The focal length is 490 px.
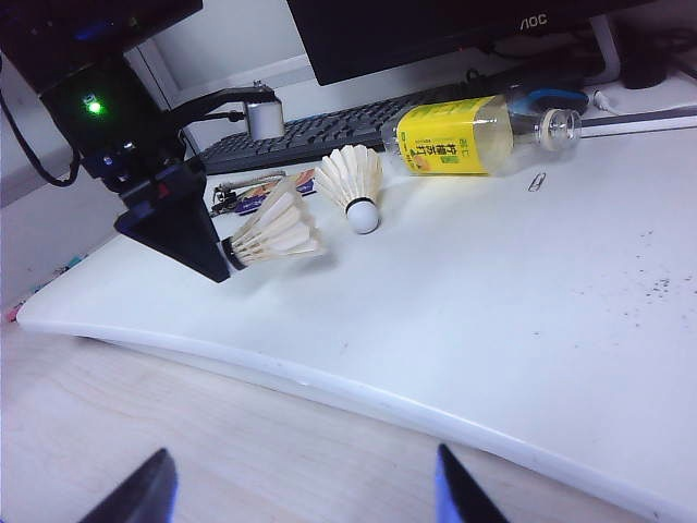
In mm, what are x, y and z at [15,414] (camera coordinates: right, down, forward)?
(-334, 152, 489)

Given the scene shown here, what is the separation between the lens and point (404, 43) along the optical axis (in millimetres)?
520

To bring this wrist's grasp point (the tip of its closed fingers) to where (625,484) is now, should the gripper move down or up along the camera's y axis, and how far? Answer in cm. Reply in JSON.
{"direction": "down", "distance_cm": 4.5}

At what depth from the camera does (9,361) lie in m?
0.60

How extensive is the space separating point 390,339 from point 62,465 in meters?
0.30

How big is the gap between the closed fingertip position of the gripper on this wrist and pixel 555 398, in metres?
0.16

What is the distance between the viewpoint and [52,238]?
0.81m

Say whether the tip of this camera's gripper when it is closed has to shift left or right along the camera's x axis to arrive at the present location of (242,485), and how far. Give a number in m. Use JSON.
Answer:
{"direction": "left", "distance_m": 0.063}

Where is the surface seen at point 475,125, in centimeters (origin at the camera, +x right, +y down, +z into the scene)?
(9.8, -10.8, 40.2)

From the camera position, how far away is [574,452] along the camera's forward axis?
0.20m

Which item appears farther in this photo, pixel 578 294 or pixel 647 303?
pixel 578 294

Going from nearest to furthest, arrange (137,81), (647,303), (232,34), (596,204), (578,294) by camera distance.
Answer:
(647,303), (578,294), (137,81), (596,204), (232,34)

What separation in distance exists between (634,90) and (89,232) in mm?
823

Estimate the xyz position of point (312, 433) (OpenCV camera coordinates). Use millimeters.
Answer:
(-29, 117, 335)

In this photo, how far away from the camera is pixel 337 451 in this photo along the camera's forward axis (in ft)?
1.03

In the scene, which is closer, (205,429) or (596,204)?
(596,204)

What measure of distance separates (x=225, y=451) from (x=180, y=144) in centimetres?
21.1

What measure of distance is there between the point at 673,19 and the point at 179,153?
1.547 ft

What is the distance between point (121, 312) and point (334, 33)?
374 millimetres

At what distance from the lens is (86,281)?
56.6cm

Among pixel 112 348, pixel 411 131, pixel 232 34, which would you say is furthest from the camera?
pixel 232 34

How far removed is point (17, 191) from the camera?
30.62 inches

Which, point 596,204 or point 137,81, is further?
point 596,204

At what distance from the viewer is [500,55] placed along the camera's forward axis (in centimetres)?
55.2

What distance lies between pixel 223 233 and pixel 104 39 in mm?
275

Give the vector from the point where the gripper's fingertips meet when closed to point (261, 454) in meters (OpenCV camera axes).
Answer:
(-0.054, 0.094, 0.240)

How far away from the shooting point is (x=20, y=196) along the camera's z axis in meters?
0.78
